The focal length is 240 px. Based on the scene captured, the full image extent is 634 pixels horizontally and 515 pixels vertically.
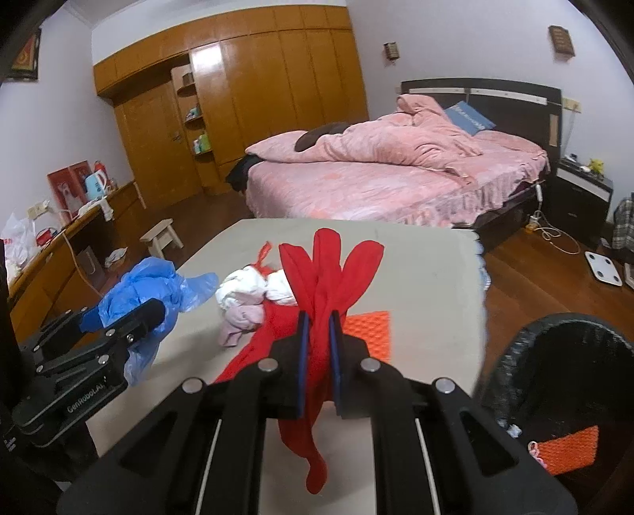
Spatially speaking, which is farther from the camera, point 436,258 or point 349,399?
point 436,258

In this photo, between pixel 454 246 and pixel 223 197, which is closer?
pixel 454 246

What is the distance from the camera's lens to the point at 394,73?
7.507 ft

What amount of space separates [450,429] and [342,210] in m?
0.671

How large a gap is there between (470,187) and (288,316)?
0.907 meters

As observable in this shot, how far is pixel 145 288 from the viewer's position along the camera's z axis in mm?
144

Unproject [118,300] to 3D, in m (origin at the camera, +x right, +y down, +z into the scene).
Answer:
(-0.145, 0.030, 0.130)

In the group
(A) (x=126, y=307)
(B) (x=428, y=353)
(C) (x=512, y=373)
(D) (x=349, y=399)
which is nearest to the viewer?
(D) (x=349, y=399)

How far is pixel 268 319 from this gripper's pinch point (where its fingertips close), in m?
0.180

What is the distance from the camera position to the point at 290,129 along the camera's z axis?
2.886m

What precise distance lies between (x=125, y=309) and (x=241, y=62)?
3293 millimetres

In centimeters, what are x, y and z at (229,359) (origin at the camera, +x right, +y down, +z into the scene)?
(-11.3, 12.7, 27.5)

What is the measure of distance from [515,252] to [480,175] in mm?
529

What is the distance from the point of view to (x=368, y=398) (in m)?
0.070

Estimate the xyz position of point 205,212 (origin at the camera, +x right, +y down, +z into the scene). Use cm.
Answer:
(-126.9, -53.7, 249.8)

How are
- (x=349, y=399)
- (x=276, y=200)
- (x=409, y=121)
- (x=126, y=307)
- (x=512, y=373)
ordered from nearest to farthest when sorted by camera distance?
(x=349, y=399), (x=126, y=307), (x=512, y=373), (x=276, y=200), (x=409, y=121)

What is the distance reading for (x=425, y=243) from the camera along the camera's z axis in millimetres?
404

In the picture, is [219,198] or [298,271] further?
[219,198]

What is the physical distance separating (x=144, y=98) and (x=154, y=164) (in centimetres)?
107.7

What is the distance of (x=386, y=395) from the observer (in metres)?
0.064

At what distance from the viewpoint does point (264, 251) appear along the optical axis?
0.371 meters

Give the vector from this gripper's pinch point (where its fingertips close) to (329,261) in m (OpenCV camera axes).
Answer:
(0.006, -0.036, 0.018)

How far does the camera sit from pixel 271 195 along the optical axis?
1.041 metres

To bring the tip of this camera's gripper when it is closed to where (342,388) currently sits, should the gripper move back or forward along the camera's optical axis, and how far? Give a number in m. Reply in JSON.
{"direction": "back", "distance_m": 0.056}

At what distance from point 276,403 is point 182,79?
11.790 feet

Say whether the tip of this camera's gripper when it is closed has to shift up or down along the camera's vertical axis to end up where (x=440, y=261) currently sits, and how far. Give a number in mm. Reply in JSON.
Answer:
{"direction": "up", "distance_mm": 34}

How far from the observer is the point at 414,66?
196.2 centimetres
